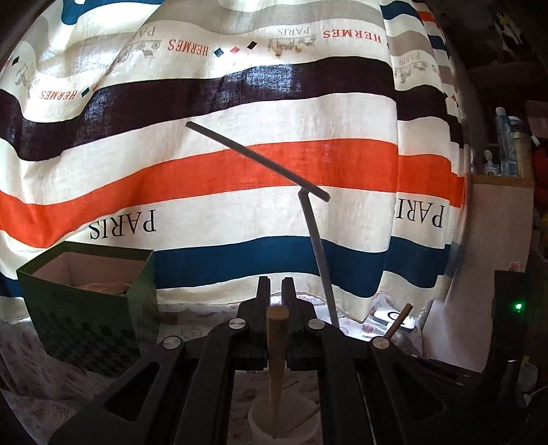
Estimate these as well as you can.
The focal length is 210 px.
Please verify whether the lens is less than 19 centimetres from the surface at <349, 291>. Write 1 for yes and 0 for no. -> 0
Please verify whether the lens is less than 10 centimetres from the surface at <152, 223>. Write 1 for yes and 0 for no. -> 0
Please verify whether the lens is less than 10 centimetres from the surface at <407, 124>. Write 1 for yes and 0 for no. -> 0
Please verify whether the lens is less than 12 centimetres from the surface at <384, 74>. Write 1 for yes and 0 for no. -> 0
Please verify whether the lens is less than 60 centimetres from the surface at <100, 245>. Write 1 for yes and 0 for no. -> 1
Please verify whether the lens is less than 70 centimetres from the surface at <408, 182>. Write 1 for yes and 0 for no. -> 1
